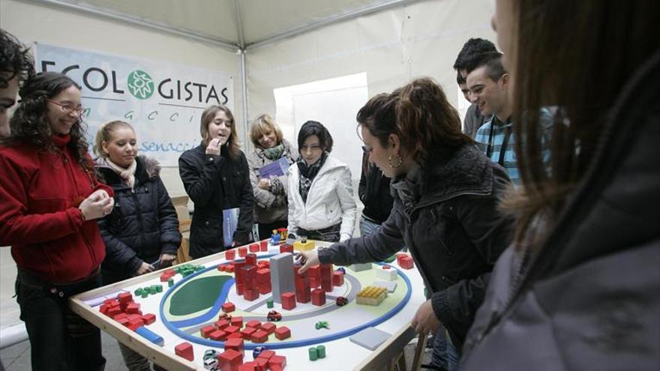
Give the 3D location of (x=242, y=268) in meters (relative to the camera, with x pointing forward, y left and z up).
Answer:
(1.34, 0.32, -0.31)

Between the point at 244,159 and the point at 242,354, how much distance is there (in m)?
1.50

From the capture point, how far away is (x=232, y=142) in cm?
222

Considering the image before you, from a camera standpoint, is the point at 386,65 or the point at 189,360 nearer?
the point at 189,360

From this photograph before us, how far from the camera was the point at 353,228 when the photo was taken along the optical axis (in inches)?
85.5

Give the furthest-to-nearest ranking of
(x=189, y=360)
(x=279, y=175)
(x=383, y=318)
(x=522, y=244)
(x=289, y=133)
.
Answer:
(x=289, y=133) → (x=279, y=175) → (x=383, y=318) → (x=189, y=360) → (x=522, y=244)

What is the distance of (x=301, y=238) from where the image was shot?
83.9 inches

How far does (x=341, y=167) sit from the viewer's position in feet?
7.34

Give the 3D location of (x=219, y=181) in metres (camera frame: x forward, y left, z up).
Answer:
(2.08, 0.64, 0.02)

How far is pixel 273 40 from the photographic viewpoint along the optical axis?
11.9 feet

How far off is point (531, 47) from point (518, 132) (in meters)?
0.09

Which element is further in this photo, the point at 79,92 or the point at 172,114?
the point at 172,114

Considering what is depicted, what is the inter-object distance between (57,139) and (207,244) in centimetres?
93

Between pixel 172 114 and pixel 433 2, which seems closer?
pixel 433 2

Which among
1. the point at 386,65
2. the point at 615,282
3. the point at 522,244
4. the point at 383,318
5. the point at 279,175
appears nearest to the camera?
the point at 615,282

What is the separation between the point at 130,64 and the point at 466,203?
3.05m

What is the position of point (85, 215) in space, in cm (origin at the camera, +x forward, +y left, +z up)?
(133, 89, -11)

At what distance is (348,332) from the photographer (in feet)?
3.42

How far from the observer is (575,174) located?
322mm

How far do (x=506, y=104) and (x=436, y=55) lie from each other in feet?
4.32

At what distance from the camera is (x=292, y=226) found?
2.31 metres

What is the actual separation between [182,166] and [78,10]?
168 centimetres

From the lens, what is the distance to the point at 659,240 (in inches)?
10.4
